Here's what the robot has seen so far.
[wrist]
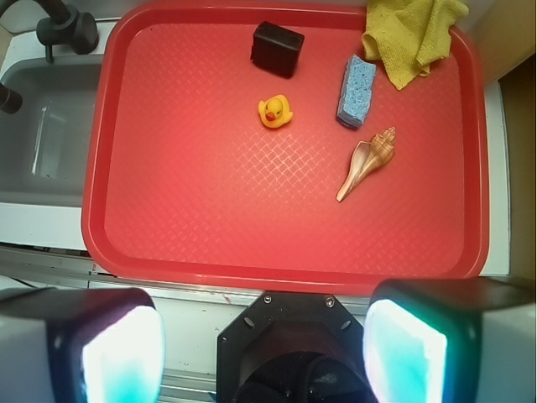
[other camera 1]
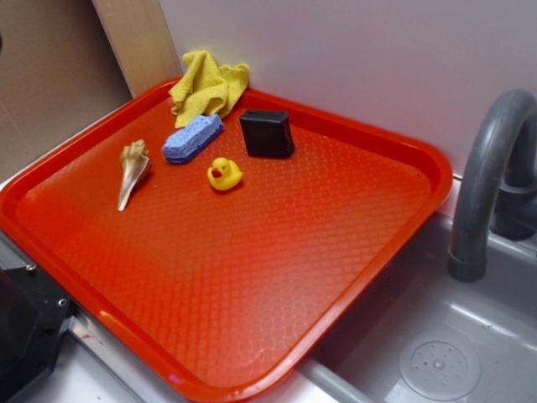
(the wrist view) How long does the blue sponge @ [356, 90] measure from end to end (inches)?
2.8 in
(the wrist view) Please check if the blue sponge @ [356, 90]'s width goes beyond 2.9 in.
No
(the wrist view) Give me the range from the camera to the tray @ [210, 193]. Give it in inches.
11.5 in
